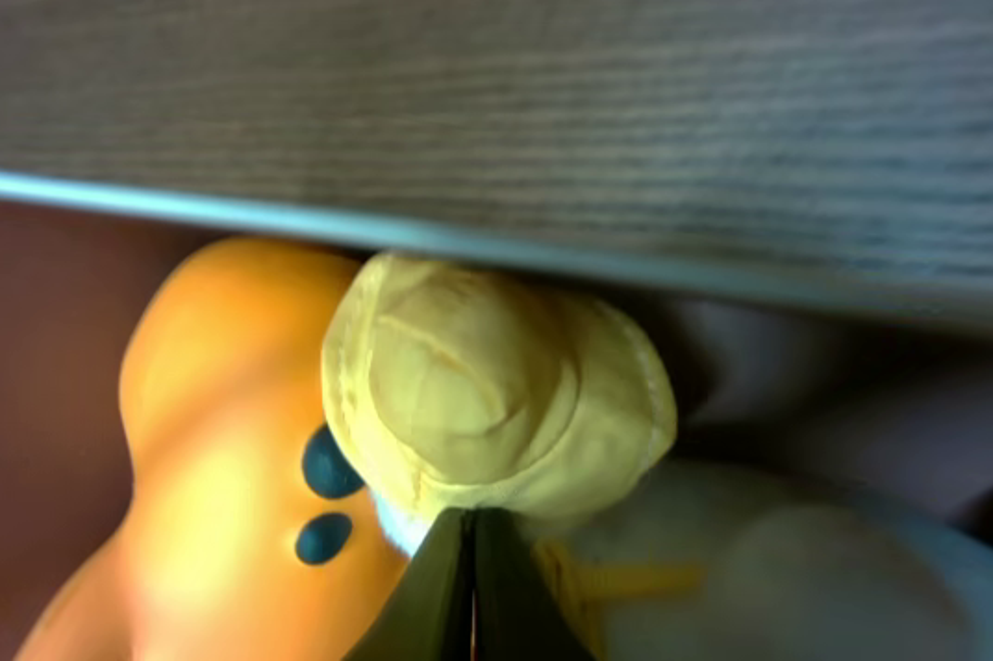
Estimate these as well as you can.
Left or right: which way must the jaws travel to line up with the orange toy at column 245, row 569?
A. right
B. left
B
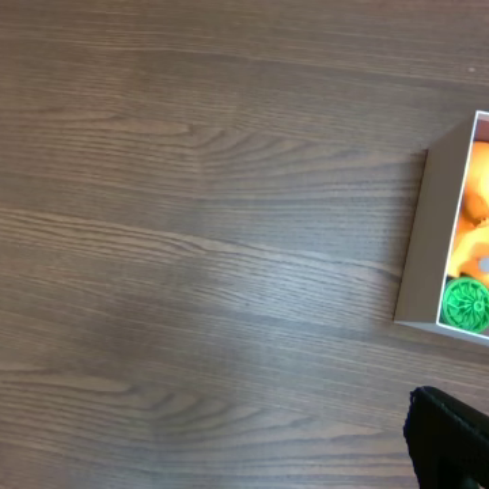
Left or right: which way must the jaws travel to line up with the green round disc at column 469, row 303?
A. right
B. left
A
